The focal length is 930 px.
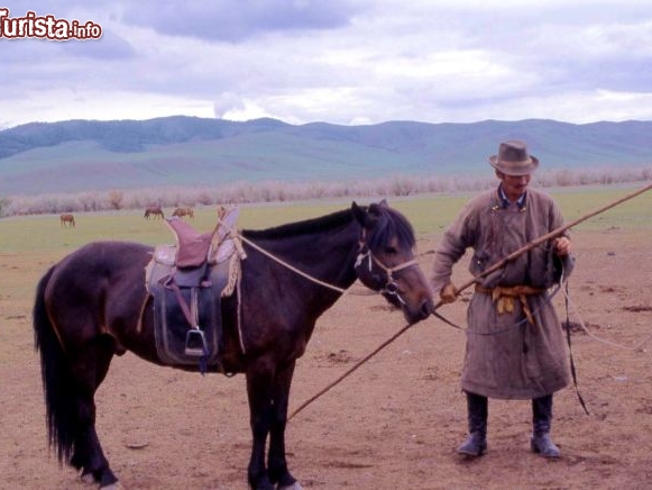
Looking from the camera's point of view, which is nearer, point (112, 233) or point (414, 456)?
point (414, 456)

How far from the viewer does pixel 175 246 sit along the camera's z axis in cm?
608

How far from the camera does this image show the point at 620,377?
8288mm

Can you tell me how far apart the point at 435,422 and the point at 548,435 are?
1.22 m

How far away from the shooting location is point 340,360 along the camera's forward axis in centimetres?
976

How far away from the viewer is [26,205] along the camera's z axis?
65.2m

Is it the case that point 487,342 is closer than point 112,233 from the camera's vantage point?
Yes

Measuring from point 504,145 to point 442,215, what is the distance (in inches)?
1193

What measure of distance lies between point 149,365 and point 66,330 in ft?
11.9

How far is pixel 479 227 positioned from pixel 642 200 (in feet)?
116

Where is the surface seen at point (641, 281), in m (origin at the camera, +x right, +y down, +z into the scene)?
(4.92, 0.57, 14.44)

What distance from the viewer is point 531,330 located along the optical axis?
20.1 feet

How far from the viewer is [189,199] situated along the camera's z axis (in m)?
74.1

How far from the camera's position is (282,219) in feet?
126

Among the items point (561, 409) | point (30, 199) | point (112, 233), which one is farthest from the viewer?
point (30, 199)

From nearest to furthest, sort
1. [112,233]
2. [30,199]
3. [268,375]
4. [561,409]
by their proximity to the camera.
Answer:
1. [268,375]
2. [561,409]
3. [112,233]
4. [30,199]

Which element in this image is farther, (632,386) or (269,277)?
(632,386)

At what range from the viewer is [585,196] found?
1937 inches

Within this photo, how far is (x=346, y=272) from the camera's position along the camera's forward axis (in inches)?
224

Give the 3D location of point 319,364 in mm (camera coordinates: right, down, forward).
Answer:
(-69, 1236, 9611)

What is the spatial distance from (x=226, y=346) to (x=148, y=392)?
3.17 meters

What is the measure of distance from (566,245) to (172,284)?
8.19 feet

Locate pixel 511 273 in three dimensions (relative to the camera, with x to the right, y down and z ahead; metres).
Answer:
(1.20, 0.19, 6.01)
